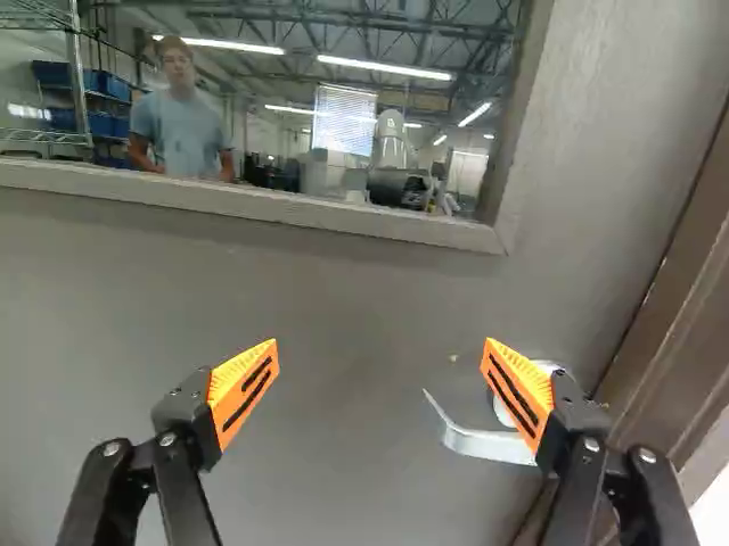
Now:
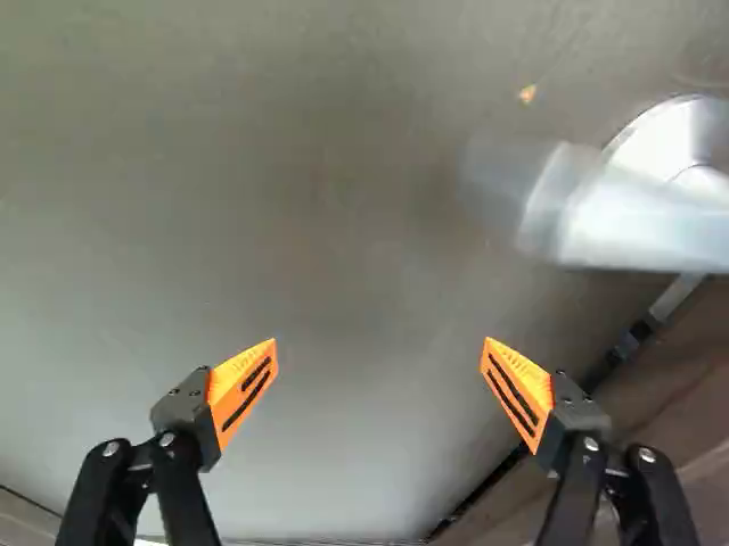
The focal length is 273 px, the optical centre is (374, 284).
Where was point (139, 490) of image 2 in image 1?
on the gripper
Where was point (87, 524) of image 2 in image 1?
on the gripper
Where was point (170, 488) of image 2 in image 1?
on the gripper
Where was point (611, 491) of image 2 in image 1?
on the gripper
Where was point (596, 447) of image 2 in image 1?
on the gripper
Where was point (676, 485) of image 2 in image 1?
on the gripper
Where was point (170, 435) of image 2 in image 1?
on the gripper
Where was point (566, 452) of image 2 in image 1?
on the gripper
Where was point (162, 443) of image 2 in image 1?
on the gripper
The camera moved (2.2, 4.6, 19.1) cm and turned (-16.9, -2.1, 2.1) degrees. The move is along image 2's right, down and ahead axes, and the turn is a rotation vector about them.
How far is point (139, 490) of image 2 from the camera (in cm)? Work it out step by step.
Match in image 1: it moves with the camera, so can't triangulate
Estimated depth ≈ 10.3 cm
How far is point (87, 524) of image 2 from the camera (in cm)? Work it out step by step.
Match in image 1: it moves with the camera, so can't triangulate
Estimated depth ≈ 7.6 cm
